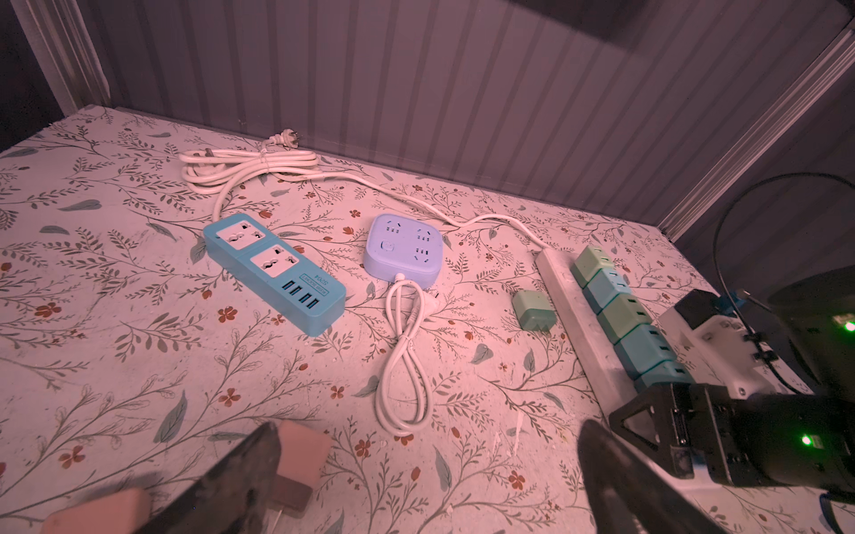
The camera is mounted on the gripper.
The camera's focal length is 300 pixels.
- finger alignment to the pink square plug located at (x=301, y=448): Left 0.088 m and down 0.113 m
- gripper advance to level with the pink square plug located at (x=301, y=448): 0.075 m
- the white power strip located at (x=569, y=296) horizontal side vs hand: Right
